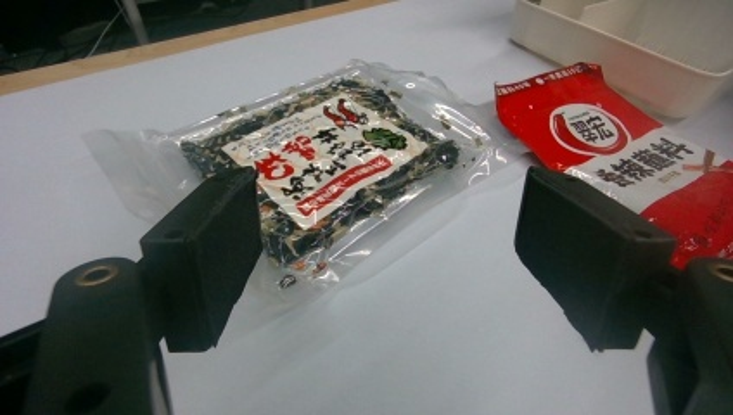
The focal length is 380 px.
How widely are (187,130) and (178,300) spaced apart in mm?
245

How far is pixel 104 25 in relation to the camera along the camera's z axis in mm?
1676

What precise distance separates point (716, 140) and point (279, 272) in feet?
1.36

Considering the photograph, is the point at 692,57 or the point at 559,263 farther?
the point at 692,57

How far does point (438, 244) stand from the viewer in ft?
0.81

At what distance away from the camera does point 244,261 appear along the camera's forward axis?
0.305ft

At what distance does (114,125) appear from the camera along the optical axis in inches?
11.84

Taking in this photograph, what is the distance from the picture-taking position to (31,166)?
0.26 m

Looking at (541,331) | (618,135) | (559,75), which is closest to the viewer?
(541,331)

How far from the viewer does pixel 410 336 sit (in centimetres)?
20.4

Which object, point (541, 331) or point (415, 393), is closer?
point (415, 393)

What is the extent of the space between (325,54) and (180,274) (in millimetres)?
375

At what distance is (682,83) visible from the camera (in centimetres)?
32.5

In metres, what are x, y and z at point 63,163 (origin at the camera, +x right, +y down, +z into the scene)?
(-0.220, -0.032, 0.269)

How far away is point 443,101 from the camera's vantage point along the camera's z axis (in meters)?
0.33

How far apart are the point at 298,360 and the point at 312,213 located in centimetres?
8.7

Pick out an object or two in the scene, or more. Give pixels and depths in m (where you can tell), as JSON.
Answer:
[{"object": "red sachet", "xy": [624, 142], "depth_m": 0.325}, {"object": "clear packet", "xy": [313, 168]}]

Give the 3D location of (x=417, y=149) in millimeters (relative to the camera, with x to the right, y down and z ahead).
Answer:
(38, -44, 282)
